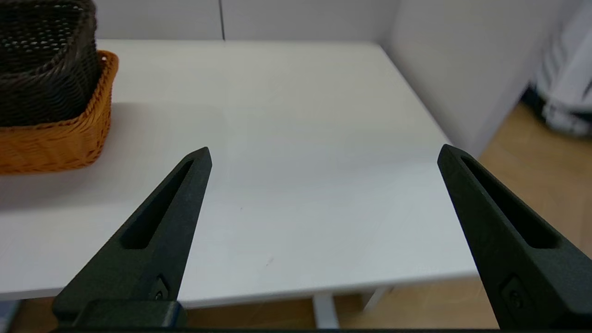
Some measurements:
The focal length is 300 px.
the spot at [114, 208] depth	0.389m.
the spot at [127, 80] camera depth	0.602m.
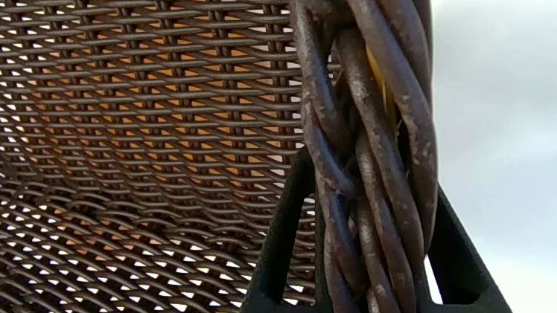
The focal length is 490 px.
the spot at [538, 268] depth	0.299m.
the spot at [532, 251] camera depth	0.300m.
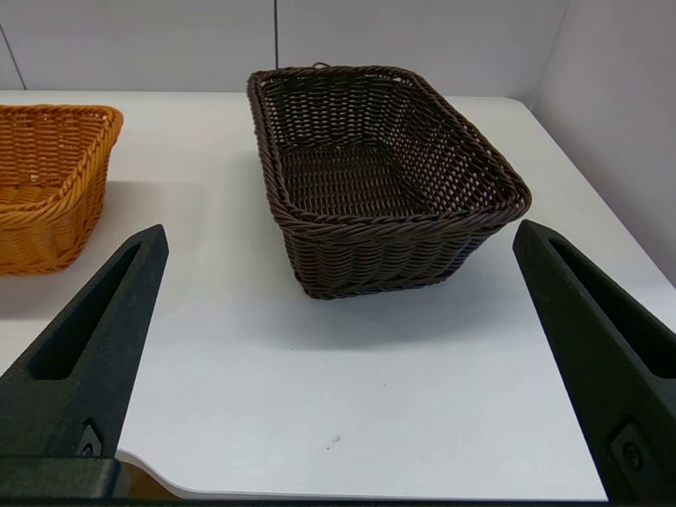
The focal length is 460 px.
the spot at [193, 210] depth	0.500m.
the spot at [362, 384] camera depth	0.355m.
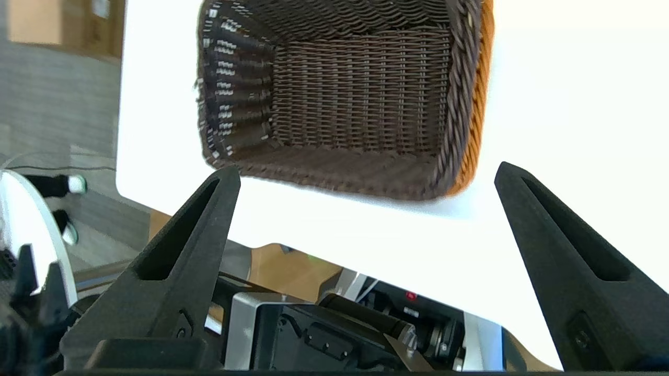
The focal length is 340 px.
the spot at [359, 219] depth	0.429m.
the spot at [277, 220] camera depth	0.472m.
